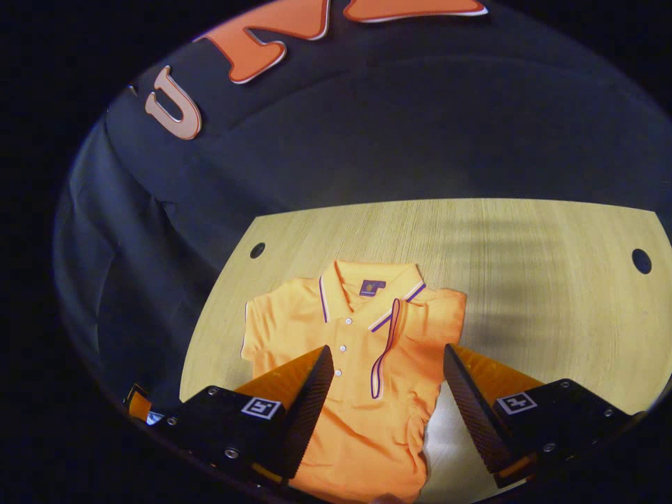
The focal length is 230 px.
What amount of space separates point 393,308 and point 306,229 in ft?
1.04

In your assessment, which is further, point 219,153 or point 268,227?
point 268,227

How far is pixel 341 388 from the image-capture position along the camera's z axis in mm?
240

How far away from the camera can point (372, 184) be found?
1.327 feet

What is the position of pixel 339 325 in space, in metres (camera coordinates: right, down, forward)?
(0.002, 0.118, 0.306)

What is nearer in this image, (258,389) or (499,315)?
(258,389)

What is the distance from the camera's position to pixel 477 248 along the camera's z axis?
283 millimetres

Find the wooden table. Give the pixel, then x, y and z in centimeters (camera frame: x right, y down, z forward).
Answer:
(548,280), at (27.3, 4.1, 19.2)

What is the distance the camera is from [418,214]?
38.3 cm

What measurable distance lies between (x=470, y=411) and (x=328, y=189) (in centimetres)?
47.1

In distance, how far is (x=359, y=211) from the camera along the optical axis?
0.47 meters

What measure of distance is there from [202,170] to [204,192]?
95 mm

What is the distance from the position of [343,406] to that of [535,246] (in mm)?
369

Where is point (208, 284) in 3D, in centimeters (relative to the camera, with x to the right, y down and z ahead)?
(-58.4, 15.6, 89.0)

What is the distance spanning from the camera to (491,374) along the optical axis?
0.08 metres

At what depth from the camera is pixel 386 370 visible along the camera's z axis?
225mm

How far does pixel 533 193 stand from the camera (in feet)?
0.84

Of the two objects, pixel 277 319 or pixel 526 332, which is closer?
pixel 526 332
